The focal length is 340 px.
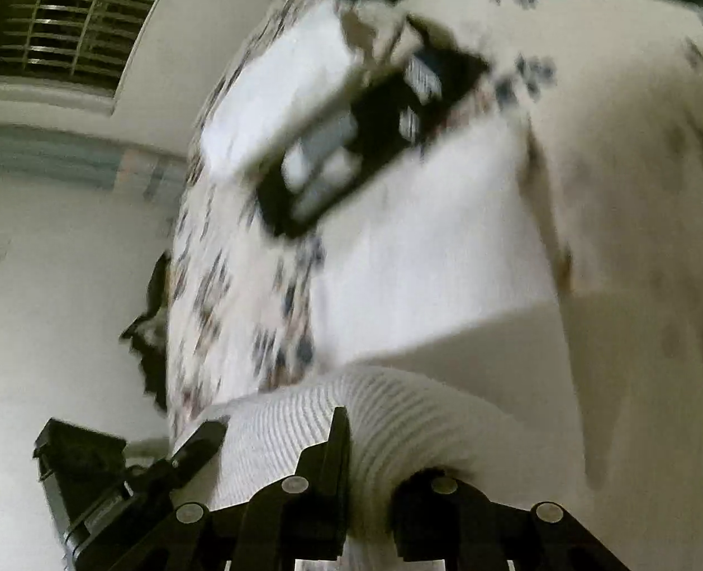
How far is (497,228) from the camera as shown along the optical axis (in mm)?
221

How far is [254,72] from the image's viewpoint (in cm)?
29.5

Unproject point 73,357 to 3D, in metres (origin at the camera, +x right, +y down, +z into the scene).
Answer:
(-1.615, 0.350, 1.467)

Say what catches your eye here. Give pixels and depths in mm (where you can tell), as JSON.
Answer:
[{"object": "garment", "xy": [426, 239], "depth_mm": 267}, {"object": "window", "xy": [63, 33]}]

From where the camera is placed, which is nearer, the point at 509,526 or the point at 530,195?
the point at 509,526

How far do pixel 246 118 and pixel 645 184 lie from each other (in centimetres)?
34.1

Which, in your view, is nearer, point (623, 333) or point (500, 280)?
point (623, 333)

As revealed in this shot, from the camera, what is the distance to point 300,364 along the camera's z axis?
354 millimetres

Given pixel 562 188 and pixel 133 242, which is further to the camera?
pixel 133 242

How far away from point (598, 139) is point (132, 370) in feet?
7.19

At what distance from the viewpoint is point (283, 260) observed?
1.372 ft

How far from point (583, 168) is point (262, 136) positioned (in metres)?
0.29

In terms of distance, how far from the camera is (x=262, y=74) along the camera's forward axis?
28.8 cm

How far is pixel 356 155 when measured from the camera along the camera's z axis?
1.079 feet

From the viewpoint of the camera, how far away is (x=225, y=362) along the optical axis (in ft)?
1.63

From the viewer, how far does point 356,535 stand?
0.234 ft

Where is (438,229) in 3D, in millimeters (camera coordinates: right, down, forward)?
(67, -44, 259)
